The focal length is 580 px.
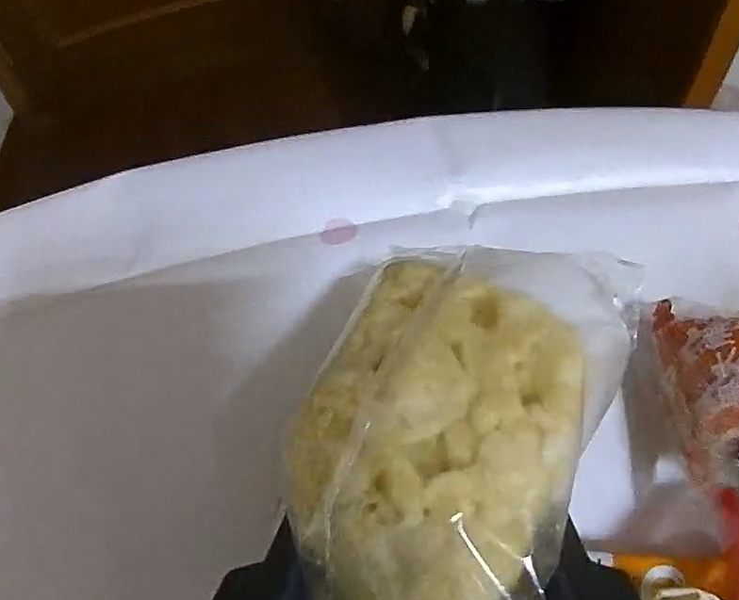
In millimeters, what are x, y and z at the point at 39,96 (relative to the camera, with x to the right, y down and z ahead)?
(-811, -520, 1197)

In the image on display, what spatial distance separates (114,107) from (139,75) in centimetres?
9.4

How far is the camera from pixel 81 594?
13.5cm

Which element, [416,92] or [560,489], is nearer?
[560,489]

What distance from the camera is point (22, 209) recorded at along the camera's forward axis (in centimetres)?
20.8

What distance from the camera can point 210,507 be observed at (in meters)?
0.145

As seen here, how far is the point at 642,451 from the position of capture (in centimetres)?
14.2

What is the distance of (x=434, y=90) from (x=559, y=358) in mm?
959

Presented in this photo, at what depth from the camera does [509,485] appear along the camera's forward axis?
9.4cm

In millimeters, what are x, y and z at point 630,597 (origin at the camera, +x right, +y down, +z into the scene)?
(41, 47, 76)

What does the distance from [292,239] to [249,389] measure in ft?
0.168

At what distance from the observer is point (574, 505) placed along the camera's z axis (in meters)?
0.137

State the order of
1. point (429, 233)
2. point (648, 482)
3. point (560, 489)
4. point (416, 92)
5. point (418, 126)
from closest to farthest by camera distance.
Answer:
point (560, 489), point (648, 482), point (429, 233), point (418, 126), point (416, 92)

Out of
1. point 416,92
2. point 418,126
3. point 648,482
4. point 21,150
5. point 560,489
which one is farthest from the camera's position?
point 21,150

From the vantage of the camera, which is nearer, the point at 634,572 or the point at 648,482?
the point at 634,572

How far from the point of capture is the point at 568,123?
202 mm

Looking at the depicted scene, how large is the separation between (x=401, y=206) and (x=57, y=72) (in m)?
1.325

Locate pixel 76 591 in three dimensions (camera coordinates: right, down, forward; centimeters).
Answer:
(-8.6, 8.0, 13.5)

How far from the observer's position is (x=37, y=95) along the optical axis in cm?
119.3

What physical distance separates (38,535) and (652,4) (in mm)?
832

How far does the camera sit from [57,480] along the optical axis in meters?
0.152

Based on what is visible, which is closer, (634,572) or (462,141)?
(634,572)
